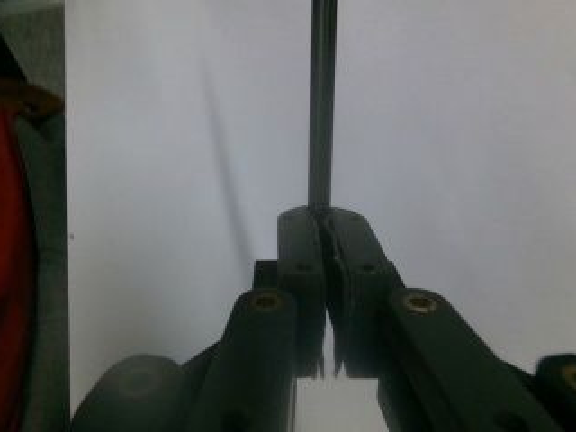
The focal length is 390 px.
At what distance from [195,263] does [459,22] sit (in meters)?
0.223

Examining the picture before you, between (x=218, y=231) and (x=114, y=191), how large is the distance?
0.202ft

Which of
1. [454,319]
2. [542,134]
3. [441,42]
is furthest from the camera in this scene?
[441,42]

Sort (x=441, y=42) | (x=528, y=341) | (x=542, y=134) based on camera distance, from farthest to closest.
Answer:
(x=441, y=42) > (x=542, y=134) > (x=528, y=341)

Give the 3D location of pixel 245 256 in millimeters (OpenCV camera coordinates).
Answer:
(-21, 20, 197)

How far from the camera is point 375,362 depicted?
0.247 feet

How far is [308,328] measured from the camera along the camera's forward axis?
7.5 cm

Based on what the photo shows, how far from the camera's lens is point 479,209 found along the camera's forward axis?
0.680ft

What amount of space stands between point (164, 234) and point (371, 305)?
0.493 feet

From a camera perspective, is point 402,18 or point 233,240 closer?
point 233,240

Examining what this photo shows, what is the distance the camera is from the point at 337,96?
23.1cm

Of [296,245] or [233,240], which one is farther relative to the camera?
[233,240]

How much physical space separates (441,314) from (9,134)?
0.341 m

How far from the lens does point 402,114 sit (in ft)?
0.745

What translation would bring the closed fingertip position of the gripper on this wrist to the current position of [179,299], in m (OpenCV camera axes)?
(-0.060, 0.034, 0.077)

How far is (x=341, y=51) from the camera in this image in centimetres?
24.2

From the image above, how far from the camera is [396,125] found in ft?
0.736

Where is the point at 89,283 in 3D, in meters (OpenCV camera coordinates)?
(-0.098, 0.033, 0.191)

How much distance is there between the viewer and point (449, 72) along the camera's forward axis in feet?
0.779

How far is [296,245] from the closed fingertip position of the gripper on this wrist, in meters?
0.028

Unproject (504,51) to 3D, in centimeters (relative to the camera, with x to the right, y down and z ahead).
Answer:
(13.5, -10.3, 24.4)

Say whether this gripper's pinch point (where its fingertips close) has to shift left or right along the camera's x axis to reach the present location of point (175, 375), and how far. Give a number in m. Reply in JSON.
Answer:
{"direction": "left", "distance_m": 0.023}

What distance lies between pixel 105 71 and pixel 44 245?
116 millimetres

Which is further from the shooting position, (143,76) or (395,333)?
(143,76)

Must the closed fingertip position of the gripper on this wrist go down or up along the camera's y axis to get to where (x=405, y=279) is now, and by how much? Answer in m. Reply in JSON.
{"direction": "down", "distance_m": 0.025}

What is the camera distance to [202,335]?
7.24 inches

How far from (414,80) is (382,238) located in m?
0.103
